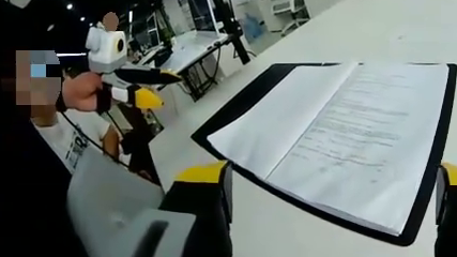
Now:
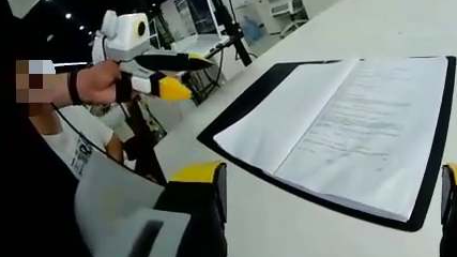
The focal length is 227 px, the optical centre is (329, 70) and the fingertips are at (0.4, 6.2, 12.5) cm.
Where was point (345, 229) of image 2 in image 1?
[338, 241]
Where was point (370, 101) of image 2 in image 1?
[368, 108]
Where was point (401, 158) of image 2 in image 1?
[396, 170]
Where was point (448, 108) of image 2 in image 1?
[448, 117]
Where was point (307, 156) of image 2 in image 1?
[301, 163]
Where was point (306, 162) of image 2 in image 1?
[299, 169]
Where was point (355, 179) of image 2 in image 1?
[349, 189]
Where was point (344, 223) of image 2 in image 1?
[337, 234]
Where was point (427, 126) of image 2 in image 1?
[425, 137]
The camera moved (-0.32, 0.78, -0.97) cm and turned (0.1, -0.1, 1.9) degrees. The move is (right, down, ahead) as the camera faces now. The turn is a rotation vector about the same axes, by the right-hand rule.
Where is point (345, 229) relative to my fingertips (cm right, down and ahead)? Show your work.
Same point in image 1: (338, 241)
Lens distortion: too large to triangulate
Estimated depth ~ 19.1 cm
Right of the camera ~ 1.6 cm
Down from the camera ~ 16.4 cm
From the fingertips = (right, down, depth) - fingertips = (1.6, 16.4, 19.1) - (0.4, 6.2, 12.5) = (1.2, 10.2, 6.6) cm
Would the fingertips close on that exact spot? no
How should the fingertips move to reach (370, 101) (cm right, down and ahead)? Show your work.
Same point in image 1: (368, 108)
Lens distortion: small
With the camera's turn undone = (368, 108) rotated by (-0.1, 0.1, -1.9) degrees = (370, 107)
Disparity in y = 107 - 101 = 6 px, too small to triangulate
Estimated depth ~ 35.1 cm
Right of the camera = (x - centre x) * depth / focal length = (370 - 329) * 35.1 / 227 = 6.3 cm
Down from the camera = (y - centre y) * depth / focal length = (101 - 70) * 35.1 / 227 = 4.8 cm
From the fingertips = (right, down, depth) - fingertips = (6.3, 4.8, 35.1) - (0.4, 6.2, 12.5) = (5.9, -1.4, 22.6) cm
Would the fingertips close on that exact spot? no
